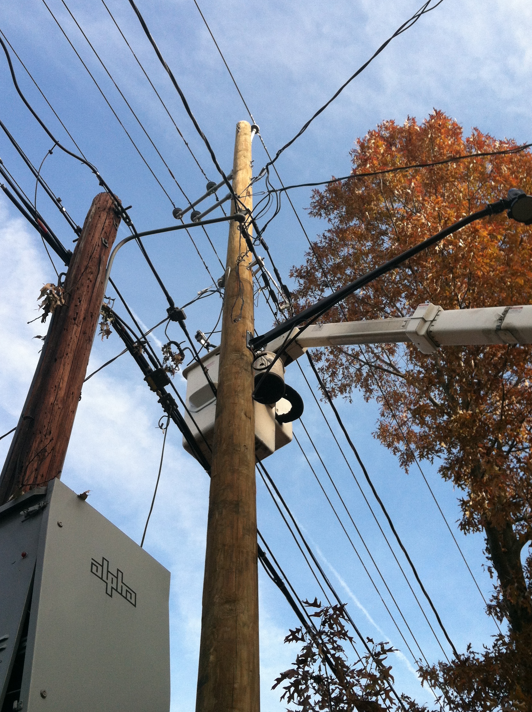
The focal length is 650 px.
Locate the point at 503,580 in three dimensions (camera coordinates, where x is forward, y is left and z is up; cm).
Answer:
(786, -278, -263)

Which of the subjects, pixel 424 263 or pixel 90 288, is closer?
pixel 90 288

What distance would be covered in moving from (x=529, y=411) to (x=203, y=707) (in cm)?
590

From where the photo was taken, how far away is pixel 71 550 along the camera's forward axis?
10.5 ft

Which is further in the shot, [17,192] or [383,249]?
[383,249]

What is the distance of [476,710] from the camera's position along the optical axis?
6538 mm

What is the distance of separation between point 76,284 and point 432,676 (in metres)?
5.94

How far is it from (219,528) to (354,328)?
9.56 feet

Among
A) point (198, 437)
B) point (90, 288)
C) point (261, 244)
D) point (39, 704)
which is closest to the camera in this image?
point (39, 704)

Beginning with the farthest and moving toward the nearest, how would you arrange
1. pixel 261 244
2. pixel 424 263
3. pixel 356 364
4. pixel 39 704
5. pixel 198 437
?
pixel 356 364, pixel 424 263, pixel 261 244, pixel 198 437, pixel 39 704

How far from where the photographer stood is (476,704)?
6.78 metres

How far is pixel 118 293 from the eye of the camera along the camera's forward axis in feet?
20.0

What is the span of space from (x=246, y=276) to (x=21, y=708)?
4.31 metres

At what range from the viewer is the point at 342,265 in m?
11.5

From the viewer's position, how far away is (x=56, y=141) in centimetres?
604

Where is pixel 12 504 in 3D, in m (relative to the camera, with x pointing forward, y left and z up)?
(3.38, 1.31, -0.76)

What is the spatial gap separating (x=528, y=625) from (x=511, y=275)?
4110mm

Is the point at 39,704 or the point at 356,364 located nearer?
the point at 39,704

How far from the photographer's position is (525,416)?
805cm

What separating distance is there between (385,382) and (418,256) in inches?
105

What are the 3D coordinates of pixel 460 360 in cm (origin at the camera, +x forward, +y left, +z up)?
(859, -253, -5)

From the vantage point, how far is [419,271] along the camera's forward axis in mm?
9716

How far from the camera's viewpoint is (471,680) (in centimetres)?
713
